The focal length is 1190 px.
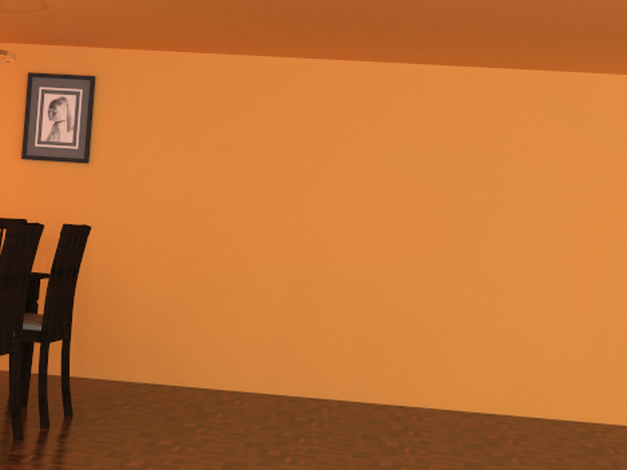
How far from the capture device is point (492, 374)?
232 inches

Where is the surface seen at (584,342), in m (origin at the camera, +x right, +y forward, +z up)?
(1.33, 5.85, -0.53)

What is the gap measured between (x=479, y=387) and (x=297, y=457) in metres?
1.72

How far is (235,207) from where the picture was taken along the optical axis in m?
6.05

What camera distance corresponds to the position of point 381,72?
5.97 meters

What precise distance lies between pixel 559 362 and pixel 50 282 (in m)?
2.58

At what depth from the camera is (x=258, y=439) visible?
473 cm

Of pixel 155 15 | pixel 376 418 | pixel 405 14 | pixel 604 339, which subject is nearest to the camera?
pixel 405 14

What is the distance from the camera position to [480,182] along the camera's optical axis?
5.91m

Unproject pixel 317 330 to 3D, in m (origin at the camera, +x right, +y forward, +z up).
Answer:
(0.02, 6.00, -0.48)

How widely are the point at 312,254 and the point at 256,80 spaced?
934mm

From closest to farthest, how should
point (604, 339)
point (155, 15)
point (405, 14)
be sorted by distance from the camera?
point (405, 14) < point (155, 15) < point (604, 339)

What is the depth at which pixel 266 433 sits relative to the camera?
4894 millimetres

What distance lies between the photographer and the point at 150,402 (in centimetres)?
548

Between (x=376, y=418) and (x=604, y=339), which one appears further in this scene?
(x=604, y=339)

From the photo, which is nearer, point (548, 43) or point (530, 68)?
point (548, 43)

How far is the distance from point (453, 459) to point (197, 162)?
2.24 meters

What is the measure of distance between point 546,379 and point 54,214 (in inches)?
104

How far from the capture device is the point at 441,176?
19.5 feet

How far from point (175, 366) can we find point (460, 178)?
1734mm

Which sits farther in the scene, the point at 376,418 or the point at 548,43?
the point at 376,418

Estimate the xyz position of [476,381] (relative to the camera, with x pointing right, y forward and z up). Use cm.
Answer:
(81, 591, -72)

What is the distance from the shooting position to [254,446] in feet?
15.0
